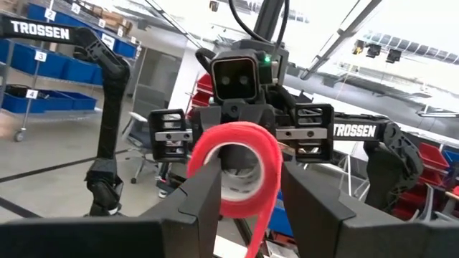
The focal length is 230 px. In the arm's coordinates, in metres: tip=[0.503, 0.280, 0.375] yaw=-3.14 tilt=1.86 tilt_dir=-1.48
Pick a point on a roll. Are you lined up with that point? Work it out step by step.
Roll: at (240, 168)
Spot straight below the gripper: (246, 193)
Offset right in the image ≈ -0.005 m
Offset up in the image ≈ 0.013 m
Image right, in the arm's axes = (cos(yaw), sin(yaw)) = (cos(-3.14), sin(-3.14)) = (-1.000, -0.002)
Image up, in the arm's axes = (-sin(yaw), cos(yaw)) = (0.002, -1.000)
Move = offset right · image right + offset up · image up = -0.005 · (-1.000, -0.002) + 0.013 · (0.002, -1.000) = (0.005, -0.013) m
Goal = tip + move = (0.503, 0.280) + (0.005, -0.013) = (0.508, 0.267) m
Length of the move = √(0.005² + (-0.013)²) = 0.014 m
Lined up (within 0.02 m)? 0.014 < 0.02, so yes
